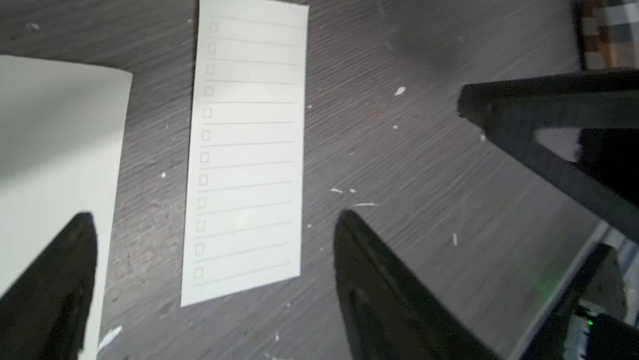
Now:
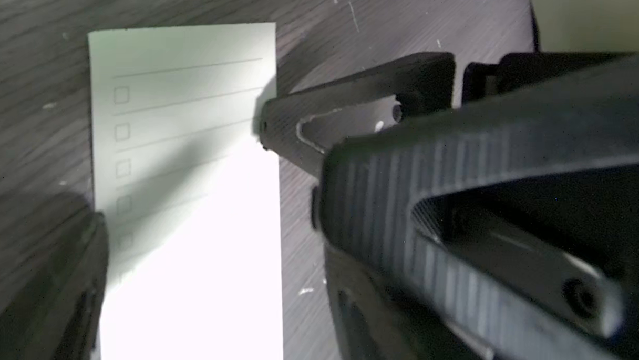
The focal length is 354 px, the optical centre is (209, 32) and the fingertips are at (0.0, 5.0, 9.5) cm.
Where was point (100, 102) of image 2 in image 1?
[202, 28]
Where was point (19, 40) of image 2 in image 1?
out of view
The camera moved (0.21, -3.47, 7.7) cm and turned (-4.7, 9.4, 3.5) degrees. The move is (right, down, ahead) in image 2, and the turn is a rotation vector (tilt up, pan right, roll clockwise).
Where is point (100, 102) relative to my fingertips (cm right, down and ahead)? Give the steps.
Same point in image 1: (202, 28)
Lens distortion: small
Without the rotation = (202, 28) rotated by (4.7, -9.4, -3.5) degrees = (142, 1)
Parallax in y = 1 - 102 = -101 px
Pixels from centre = 1 - 32 = -31 px
Depth = (focal length * move down - pixels from centre * move ahead) / parallax = (354 * (-3.47) - (-31) * 7.7) / (-101) = (-1228.38 - (-238.7)) / (-101) = -989.68 / (-101) = 9.8 cm
Right of the camera = (x - centre x) * depth / focal length = (100 - 209) * 9.8 / 354 = -3.0 cm
Down from the camera = (y - centre y) * depth / focal length = (102 - 32) * 9.8 / 354 = 1.9 cm
Offset = (right, down, depth) - fingertips = (-3.0, 1.9, 9.8) - (0.0, 5.0, 9.5) = (-3.0, -3.1, 0.3) cm
Between the fingers? no
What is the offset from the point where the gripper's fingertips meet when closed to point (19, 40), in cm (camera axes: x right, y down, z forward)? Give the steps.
Same point in image 1: out of view, so can't triangulate
Depth ~ 8.4 cm
Right of the camera = (x - centre x) * depth / focal length = (19 - 209) * 8.4 / 354 = -4.5 cm
Down from the camera = (y - centre y) * depth / focal length = (40 - 32) * 8.4 / 354 = 0.2 cm
Offset = (right, down, depth) - fingertips = (-4.5, 0.2, 8.4) - (0.0, 5.0, 9.5) = (-4.5, -4.8, -1.1) cm
Between the fingers? no
